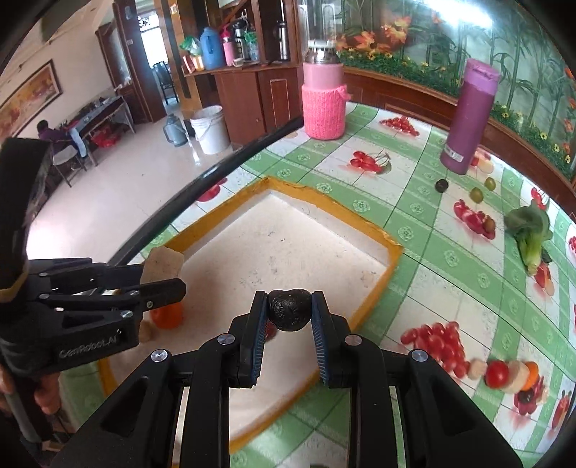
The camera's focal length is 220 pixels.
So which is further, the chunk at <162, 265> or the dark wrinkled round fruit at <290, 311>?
The chunk
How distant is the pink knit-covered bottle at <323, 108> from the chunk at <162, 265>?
~0.330 meters
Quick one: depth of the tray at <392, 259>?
~0.182 meters
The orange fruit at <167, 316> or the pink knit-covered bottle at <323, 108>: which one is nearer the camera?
The orange fruit
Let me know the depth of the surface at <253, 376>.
~0.065 meters
